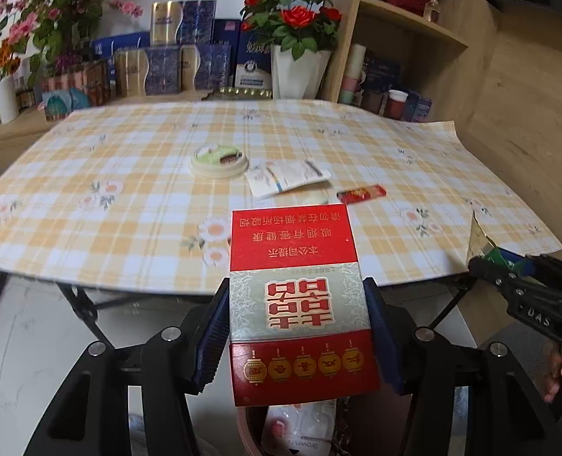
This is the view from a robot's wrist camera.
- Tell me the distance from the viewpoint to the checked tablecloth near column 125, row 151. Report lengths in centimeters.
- 38.4 centimeters
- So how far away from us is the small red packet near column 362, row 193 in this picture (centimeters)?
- 36.1 centimeters
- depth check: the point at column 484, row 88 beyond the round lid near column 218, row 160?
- yep
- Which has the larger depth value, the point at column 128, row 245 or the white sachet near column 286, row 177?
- the white sachet near column 286, row 177
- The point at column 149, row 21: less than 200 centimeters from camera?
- yep
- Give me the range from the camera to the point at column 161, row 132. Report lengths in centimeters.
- 45.0 centimeters
